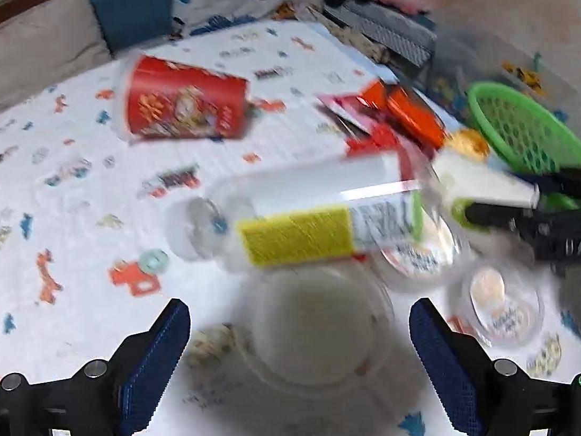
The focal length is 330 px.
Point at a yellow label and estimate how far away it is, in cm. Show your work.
Location: (296, 237)
Opposite edges: (244, 245), (351, 229)
Size in the image = √((351 − 244)² + (245 − 229)²) = 108 px
Real size ≈ 5.9 cm
Depth = focal length × real size ÷ size in the image = 330 × 5.9 ÷ 108 = 18.0 cm
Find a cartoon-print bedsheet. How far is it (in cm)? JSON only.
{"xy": [58, 263], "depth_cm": 20.3}
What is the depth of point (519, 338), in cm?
16.0
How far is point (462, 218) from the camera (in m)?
0.210
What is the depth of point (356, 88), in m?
0.378
